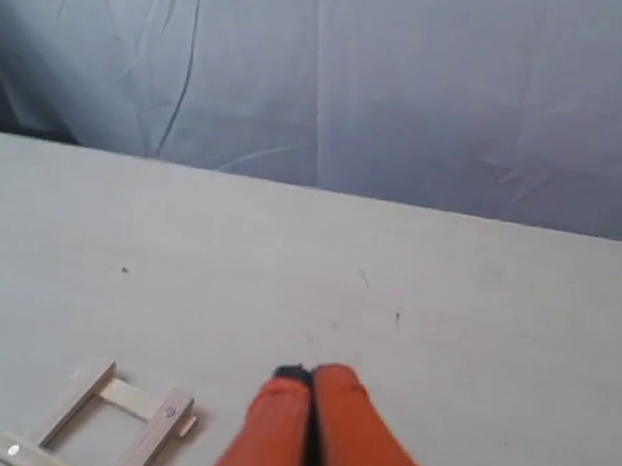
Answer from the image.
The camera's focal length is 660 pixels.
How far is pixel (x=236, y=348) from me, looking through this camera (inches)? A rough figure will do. Approximately 22 in
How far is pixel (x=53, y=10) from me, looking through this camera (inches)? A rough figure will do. Approximately 35 in
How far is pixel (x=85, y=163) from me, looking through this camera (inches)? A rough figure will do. Approximately 32 in
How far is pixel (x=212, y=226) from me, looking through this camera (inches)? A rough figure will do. Approximately 27 in
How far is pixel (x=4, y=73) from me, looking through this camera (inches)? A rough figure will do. Approximately 40 in
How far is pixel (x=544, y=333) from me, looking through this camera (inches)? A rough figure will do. Approximately 22 in
